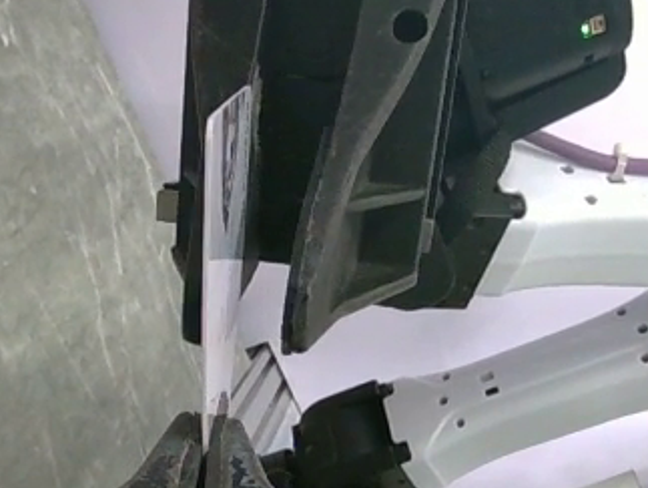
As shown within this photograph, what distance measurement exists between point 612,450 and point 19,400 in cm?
63.9

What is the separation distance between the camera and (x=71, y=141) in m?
0.578

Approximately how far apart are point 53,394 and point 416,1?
319 mm

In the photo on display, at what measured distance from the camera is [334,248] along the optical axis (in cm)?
16.3

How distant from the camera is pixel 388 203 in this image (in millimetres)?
201

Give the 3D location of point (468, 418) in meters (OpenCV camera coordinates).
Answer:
(0.086, 0.105, 0.473)

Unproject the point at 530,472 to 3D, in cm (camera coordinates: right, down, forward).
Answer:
(21.7, 24.2, 83.0)

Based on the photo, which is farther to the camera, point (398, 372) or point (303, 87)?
point (398, 372)

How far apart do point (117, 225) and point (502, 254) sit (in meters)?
0.343

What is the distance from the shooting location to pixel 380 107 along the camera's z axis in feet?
0.561

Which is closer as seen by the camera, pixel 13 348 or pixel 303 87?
pixel 303 87

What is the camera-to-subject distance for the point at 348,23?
19.2 centimetres

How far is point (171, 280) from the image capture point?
0.653m

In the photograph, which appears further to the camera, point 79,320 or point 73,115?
point 73,115

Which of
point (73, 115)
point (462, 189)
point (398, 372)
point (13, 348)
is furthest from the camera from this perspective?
point (398, 372)

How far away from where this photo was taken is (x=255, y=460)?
0.376 ft

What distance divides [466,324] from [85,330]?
43.4 centimetres

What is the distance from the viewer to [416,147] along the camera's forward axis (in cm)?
20.4

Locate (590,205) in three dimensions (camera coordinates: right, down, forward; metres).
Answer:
(0.114, -0.015, 0.355)

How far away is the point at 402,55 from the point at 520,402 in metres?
0.334

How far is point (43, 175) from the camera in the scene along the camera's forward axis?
514 mm

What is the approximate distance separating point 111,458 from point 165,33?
0.476 m

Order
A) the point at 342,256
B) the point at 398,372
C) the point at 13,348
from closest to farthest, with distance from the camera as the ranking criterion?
1. the point at 342,256
2. the point at 13,348
3. the point at 398,372
